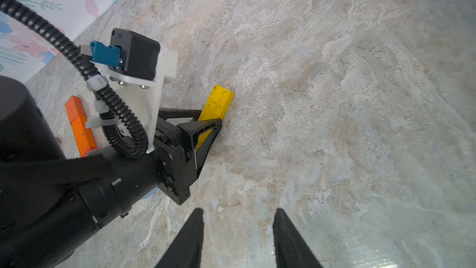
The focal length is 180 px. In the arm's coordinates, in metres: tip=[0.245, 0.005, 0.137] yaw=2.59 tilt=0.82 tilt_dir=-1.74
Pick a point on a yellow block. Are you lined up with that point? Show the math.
Yellow block: at (222, 95)
Spot straight below the gripper: (280, 193)
Gap right in the picture ≈ -0.074 m
Gap up in the picture ≈ 0.120 m
Picture right, in the arm's axes = (cos(yaw), sin(yaw)) = (cos(2.59), sin(2.59)) = (-0.852, 0.524)
Picture up, in the arm's axes = (-sin(yaw), cos(yaw)) = (-0.524, -0.852)
Move = gap right · picture right + gap up · picture up = -0.074 · (-0.852, 0.524) + 0.120 · (-0.524, -0.852) = (0.000, -0.141) m
New position = tip + move = (0.245, 0.005) + (0.000, -0.141) = (0.245, -0.136) m
Length of the move = √(0.000² + (-0.141)²) = 0.141 m
Lined up (within 0.02 m)? 0.141 ≥ 0.02, so no
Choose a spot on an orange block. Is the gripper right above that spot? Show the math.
Orange block: at (85, 142)
Spot straight below the gripper: (280, 193)
Gap right in the picture ≈ -0.370 m
Gap up in the picture ≈ 0.073 m
Picture right, in the arm's axes = (cos(yaw), sin(yaw)) = (cos(2.59), sin(2.59)) = (-0.852, 0.524)
Picture up, in the arm's axes = (-sin(yaw), cos(yaw)) = (-0.524, -0.852)
Move = gap right · picture right + gap up · picture up = -0.370 · (-0.852, 0.524) + 0.073 · (-0.524, -0.852) = (0.277, -0.256) m
New position = tip + move = (0.245, 0.005) + (0.277, -0.256) = (0.522, -0.251) m
Length of the move = √(0.277² + (-0.256)²) = 0.377 m
Lined up (within 0.02 m)? 0.377 ≥ 0.02, so no
